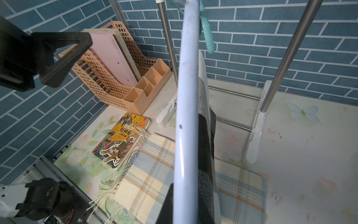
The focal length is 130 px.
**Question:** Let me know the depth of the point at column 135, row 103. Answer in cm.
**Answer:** The point at column 135, row 103 sits about 57.1cm away.

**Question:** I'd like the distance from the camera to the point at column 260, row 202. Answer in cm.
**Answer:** Roughly 34.7cm from the viewpoint.

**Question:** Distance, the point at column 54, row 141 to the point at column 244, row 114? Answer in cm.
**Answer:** Just about 90.8cm.

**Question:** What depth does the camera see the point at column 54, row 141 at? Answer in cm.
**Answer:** 61.5cm from the camera.

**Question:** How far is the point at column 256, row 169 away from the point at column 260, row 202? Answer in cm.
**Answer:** 10.1cm

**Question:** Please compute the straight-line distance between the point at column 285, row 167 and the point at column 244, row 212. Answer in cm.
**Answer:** Straight line: 20.4cm.

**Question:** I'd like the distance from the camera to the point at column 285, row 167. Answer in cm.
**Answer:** Around 41.0cm.

